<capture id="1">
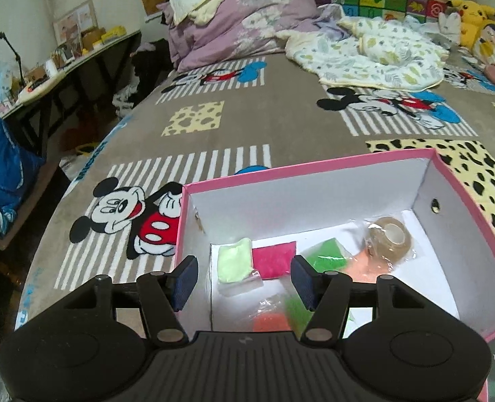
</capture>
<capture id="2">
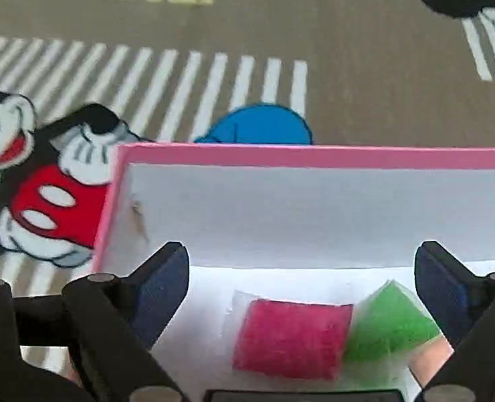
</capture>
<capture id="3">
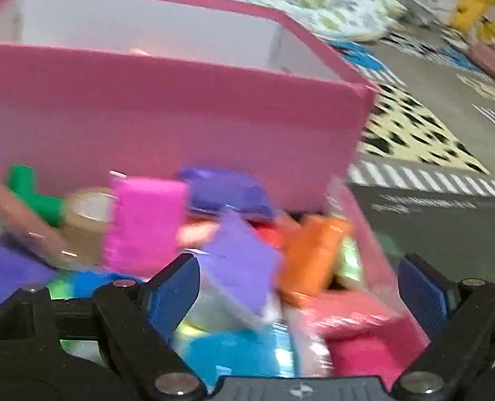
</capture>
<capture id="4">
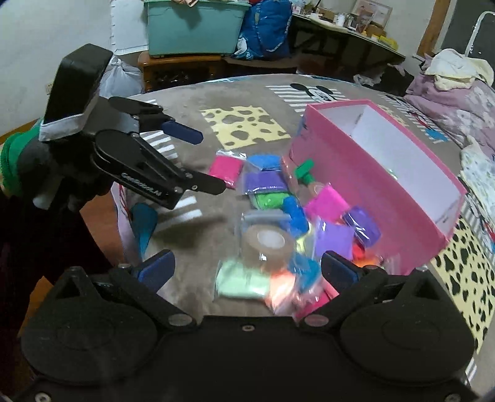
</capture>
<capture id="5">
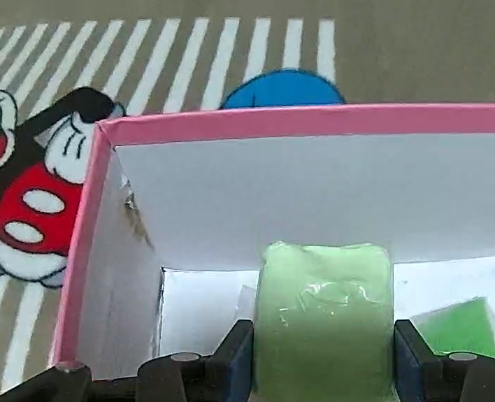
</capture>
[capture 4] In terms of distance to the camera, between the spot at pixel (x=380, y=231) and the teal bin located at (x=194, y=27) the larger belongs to the teal bin located at (x=194, y=27).
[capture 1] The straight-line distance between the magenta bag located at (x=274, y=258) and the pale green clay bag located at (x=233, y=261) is 43 mm.
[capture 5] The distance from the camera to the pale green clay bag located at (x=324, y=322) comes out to 138 mm.
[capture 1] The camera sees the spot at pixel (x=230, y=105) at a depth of 588 mm.
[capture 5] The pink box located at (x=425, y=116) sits 164 mm from the camera.
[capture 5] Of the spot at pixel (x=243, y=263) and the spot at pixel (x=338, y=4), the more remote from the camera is the spot at pixel (x=338, y=4).
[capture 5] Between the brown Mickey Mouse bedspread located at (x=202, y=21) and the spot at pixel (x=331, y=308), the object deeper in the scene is the brown Mickey Mouse bedspread located at (x=202, y=21).
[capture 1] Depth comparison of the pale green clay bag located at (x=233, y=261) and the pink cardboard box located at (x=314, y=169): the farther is the pale green clay bag.
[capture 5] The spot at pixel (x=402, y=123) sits 167 mm from the camera.
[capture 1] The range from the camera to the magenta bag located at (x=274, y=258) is 266 mm.
